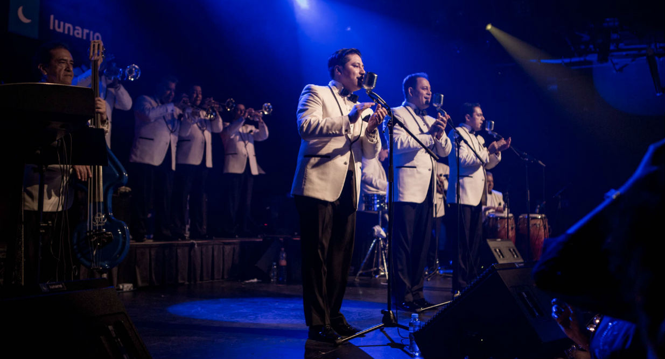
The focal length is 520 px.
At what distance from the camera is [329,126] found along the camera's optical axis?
139 inches

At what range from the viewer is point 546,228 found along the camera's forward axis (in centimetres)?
896

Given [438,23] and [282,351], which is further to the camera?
[438,23]

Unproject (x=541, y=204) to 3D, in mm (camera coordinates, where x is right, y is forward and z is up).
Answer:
(4620, 11484, -554)

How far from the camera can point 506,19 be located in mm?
9445

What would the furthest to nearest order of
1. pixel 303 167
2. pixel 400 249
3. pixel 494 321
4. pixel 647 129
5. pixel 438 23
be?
pixel 647 129 > pixel 438 23 > pixel 400 249 > pixel 303 167 > pixel 494 321

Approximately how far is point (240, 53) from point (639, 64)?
858cm

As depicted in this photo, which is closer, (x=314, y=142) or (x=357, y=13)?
(x=314, y=142)

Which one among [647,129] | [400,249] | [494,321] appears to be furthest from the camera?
[647,129]

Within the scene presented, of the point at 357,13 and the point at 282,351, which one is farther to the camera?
the point at 357,13

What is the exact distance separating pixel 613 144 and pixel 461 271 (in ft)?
28.1

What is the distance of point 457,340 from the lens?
295 cm

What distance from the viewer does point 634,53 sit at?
10625mm

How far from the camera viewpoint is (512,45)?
10.5 metres

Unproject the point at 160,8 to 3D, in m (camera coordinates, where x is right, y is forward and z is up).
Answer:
(-2.83, 8.54, 2.81)

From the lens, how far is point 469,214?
18.8 feet

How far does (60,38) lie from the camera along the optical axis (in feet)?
21.9

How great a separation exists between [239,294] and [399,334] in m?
2.76

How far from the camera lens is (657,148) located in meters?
1.09

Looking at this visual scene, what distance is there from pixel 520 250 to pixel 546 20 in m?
4.14

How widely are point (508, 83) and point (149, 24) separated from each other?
779cm

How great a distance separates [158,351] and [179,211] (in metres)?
4.44

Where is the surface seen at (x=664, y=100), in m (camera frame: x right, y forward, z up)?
(7.33, 11.45, 1.75)
